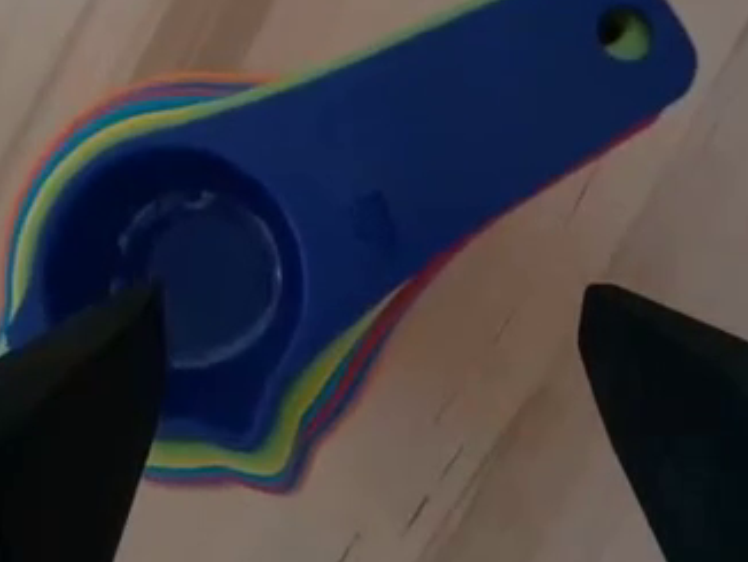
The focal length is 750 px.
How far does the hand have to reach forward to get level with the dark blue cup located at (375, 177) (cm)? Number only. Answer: 2.4
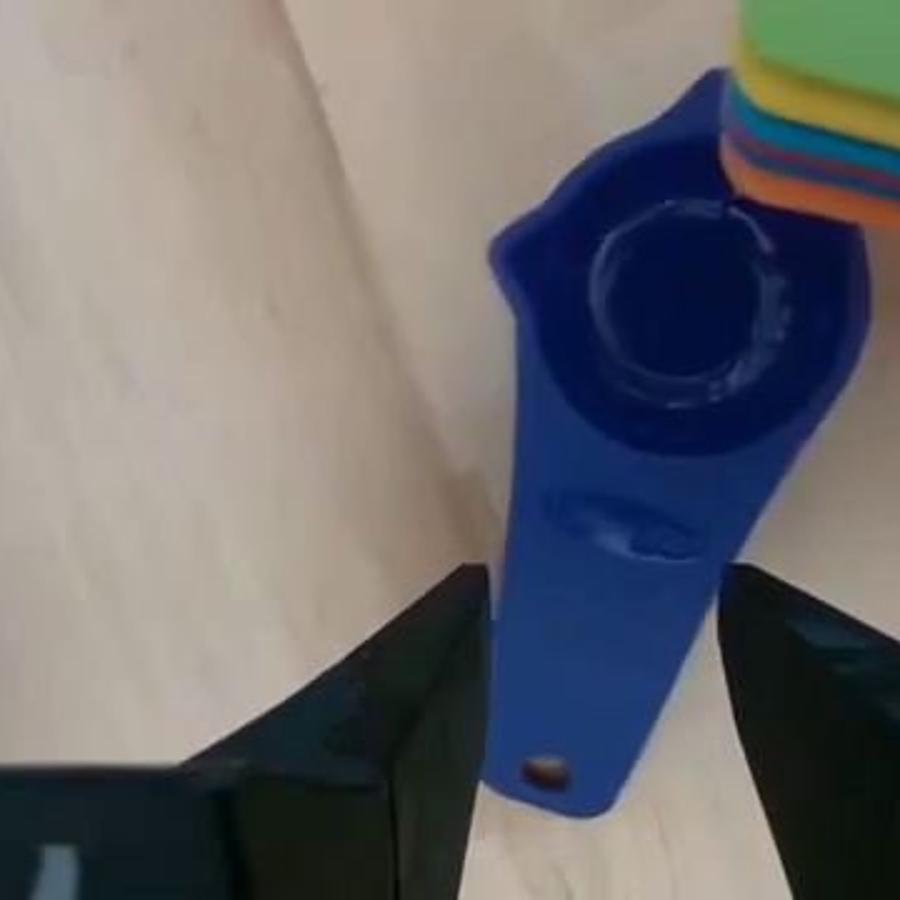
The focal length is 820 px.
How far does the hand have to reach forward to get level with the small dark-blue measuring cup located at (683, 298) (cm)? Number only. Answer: 3.2
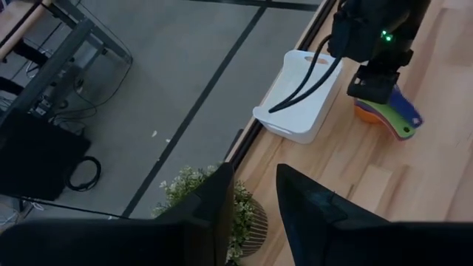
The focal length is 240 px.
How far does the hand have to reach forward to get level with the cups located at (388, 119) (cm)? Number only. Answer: 32.0
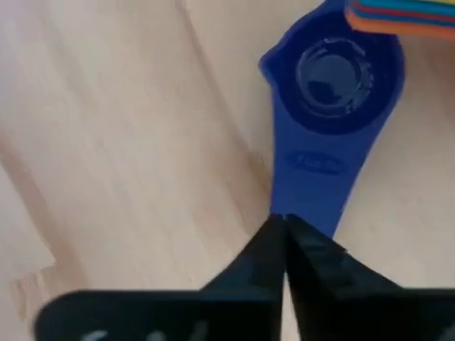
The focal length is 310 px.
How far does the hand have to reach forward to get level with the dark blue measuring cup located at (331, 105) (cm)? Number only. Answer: 3.8
